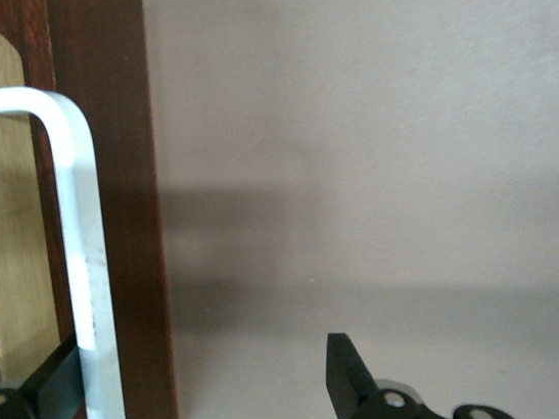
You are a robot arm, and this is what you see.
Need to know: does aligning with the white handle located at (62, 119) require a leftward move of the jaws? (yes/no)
Yes

